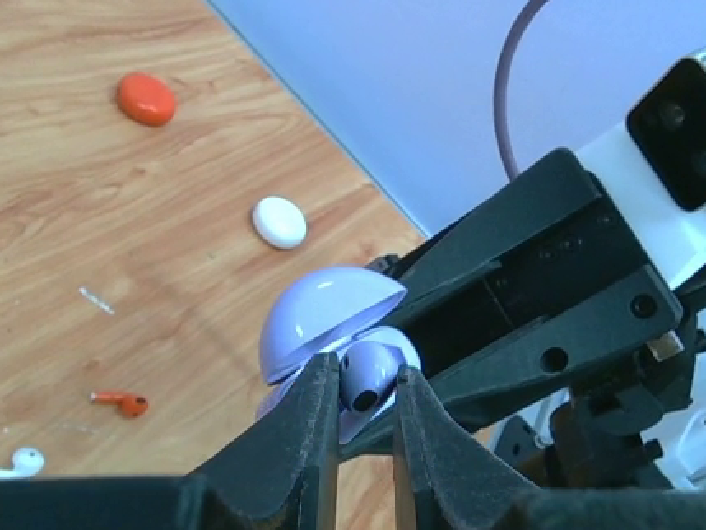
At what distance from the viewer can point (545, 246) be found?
0.726 feet

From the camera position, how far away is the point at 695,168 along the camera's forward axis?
20.4 centimetres

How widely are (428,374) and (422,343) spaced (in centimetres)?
1.2

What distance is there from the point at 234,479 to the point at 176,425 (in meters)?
0.343

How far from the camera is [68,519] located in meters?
0.033

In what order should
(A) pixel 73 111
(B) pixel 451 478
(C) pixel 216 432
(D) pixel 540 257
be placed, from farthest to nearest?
(A) pixel 73 111 → (C) pixel 216 432 → (D) pixel 540 257 → (B) pixel 451 478

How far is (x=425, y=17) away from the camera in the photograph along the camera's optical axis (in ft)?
2.406

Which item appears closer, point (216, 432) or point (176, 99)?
point (216, 432)

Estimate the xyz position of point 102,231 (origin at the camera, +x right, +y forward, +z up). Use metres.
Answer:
(-0.176, 0.457, 0.023)

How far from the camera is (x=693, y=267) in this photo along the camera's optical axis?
0.720 feet

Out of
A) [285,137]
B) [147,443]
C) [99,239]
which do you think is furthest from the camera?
[285,137]

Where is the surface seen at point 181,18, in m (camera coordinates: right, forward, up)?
(-0.179, 0.686, 0.257)

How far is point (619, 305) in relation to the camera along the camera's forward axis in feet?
0.654

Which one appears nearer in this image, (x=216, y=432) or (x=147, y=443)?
(x=147, y=443)

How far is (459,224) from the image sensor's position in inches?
8.26

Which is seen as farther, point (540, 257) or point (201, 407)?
point (201, 407)

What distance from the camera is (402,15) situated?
2.440 feet

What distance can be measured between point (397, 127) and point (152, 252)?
0.415 meters

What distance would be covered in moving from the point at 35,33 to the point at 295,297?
1.611 ft

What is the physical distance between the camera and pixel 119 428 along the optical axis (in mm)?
376

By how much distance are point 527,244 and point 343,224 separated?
0.435 metres

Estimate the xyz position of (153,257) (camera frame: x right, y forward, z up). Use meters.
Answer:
(-0.144, 0.470, 0.005)

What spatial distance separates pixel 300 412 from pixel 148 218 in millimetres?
415
